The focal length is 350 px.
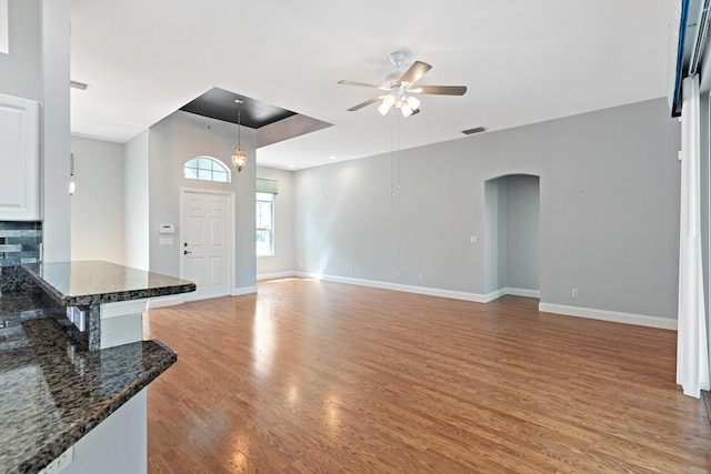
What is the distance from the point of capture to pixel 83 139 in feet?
20.7

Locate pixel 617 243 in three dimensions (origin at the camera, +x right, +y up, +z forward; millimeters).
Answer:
(3664, -93, 4887)

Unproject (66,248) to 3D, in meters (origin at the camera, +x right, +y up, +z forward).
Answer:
(-1.94, -0.07, 2.34)

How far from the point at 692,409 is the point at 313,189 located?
8.15m

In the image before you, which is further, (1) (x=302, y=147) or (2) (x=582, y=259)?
(1) (x=302, y=147)

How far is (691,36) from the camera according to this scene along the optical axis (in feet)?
7.63

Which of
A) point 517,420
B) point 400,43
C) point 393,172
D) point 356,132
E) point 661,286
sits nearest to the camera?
point 517,420

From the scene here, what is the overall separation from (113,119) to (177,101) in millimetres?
1456

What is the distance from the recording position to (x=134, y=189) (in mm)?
6230

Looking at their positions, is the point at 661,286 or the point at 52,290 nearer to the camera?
the point at 52,290

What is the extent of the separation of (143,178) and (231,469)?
211 inches

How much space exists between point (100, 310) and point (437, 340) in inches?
144

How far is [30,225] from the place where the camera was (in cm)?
233

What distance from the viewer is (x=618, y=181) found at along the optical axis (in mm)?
4879

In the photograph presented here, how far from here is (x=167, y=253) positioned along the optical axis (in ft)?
19.3

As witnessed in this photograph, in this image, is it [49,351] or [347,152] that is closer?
[49,351]

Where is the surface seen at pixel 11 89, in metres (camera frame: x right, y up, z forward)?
(-2.34, 1.01, 2.38)

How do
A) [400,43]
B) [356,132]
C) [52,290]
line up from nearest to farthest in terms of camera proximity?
[52,290], [400,43], [356,132]

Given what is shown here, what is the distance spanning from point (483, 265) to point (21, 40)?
20.6 ft

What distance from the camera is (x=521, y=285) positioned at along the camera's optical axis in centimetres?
689

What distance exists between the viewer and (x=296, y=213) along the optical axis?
9.94m

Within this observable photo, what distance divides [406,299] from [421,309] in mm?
859

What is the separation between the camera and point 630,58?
11.5 feet
